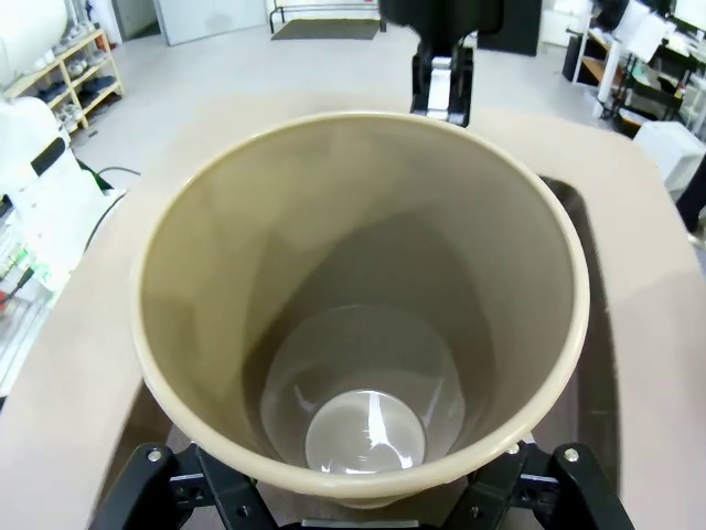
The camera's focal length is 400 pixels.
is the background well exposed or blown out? It's very bright, with the floor and white objects close to washed out.
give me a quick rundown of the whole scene A large beige, round, open container fills the middle of the view, seen from above, with black gripper parts at the bottom edge. It sits over a dark recessed area in a pale beige surface. Behind it is a bright room with a light floor, a wooden rack on the left and cluttered furniture on the right.
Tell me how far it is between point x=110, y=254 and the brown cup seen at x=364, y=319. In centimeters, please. About 27.4 centimeters
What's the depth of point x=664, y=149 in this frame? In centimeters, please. About 149.8 centimeters
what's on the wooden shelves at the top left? Pairs of shoes
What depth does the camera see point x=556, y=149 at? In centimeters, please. About 38.3 centimeters
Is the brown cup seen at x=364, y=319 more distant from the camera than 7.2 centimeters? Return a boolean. True
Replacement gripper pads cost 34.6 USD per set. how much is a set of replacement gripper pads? A set costs 34.6 USD.
